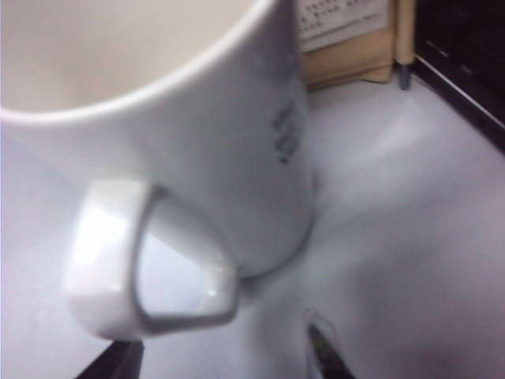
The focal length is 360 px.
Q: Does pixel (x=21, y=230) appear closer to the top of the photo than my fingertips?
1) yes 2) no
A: 1)
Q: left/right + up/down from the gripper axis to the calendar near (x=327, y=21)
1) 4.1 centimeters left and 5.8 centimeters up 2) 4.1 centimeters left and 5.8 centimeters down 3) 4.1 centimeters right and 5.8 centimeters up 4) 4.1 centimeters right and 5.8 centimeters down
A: 3)
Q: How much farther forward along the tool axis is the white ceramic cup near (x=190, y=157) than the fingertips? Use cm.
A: 0.8 centimeters
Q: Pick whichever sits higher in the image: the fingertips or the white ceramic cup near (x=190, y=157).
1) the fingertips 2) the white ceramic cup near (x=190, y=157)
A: 2)
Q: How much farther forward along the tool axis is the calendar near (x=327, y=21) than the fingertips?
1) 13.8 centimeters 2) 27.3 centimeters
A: 1)
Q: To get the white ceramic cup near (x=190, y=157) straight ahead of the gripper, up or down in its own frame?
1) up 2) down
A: 1)
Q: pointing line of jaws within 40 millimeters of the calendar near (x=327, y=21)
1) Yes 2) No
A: 2)
